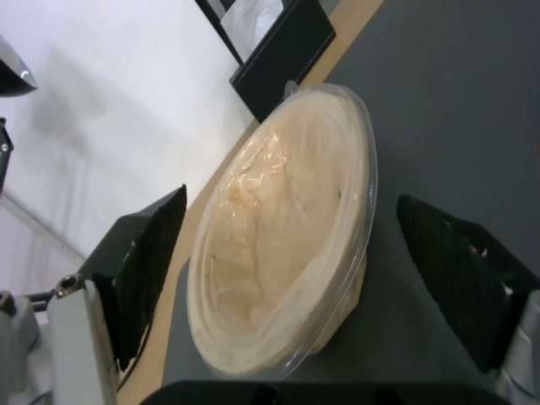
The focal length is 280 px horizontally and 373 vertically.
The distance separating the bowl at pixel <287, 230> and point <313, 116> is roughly 7.1 cm.
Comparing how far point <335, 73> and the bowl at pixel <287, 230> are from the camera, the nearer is the bowl at pixel <287, 230>.
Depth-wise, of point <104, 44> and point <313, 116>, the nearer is point <313, 116>.
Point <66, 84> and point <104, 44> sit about 10.7 cm from each other.
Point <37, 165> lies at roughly 61.8 cm from the camera.
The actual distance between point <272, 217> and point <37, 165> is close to 65.1 cm.
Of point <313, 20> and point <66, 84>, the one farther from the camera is point <66, 84>.
